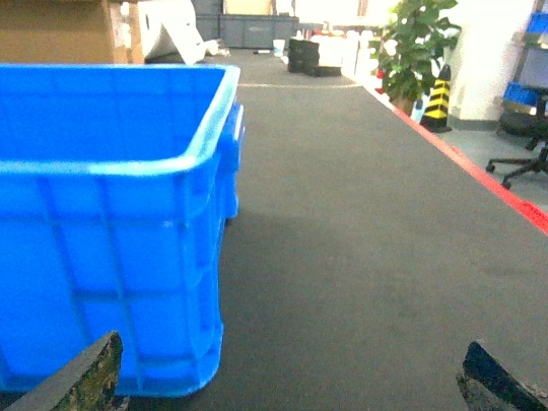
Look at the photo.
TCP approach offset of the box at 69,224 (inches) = 4.2
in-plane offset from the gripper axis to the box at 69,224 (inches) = left by 4.0, down by 0.8
